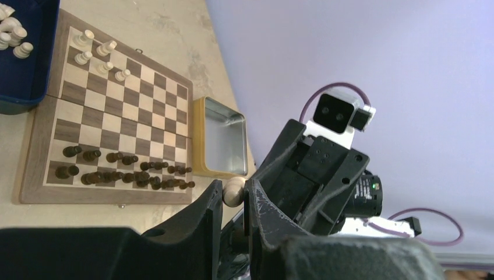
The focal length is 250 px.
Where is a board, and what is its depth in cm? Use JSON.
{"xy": [107, 115], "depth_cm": 40.6}
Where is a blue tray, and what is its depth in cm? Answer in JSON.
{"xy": [24, 73], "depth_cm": 33.8}
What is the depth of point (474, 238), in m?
0.662
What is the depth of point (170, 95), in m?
0.538
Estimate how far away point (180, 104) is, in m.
0.556
